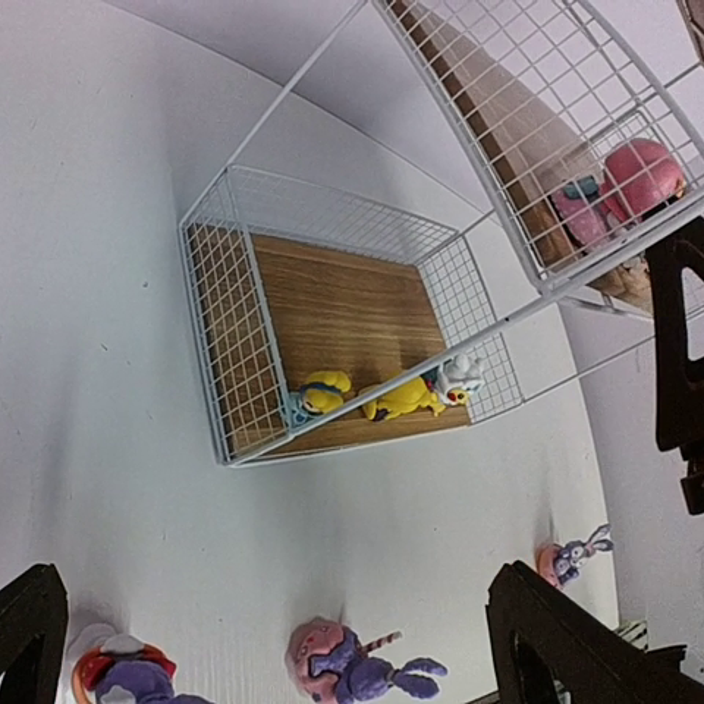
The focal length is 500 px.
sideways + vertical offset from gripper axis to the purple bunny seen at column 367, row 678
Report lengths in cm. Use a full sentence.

The alignment correction needed for the purple bunny seen at column 367, row 678 in the gripper's own frame is 5.6 cm to the right and 21.9 cm down.

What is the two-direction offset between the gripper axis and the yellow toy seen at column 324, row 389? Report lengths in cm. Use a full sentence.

The alignment correction needed for the yellow toy seen at column 324, row 389 in the gripper's frame is 2.9 cm to the right and 8.1 cm down.

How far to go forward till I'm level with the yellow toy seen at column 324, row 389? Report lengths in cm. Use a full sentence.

The remaining forward travel before the fingers are even with the yellow toy seen at column 324, row 389 is 22.4 cm.

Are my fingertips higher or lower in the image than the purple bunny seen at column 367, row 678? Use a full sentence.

The fingertips are higher in the image.

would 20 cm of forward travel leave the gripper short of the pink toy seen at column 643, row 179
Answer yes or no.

no

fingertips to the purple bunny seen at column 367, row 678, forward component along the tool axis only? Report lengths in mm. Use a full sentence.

The purple bunny seen at column 367, row 678 lies ahead of the gripper tips, along the gripper axis, by 88 mm.

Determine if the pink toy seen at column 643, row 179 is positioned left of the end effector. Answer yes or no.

no

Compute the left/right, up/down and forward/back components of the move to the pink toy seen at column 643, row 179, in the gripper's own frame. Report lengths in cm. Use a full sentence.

In the gripper frame, the offset from the fingertips to the pink toy seen at column 643, row 179 is 13.7 cm to the right, 8.1 cm up and 9.8 cm forward.

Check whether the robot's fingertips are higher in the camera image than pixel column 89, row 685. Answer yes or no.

Yes.

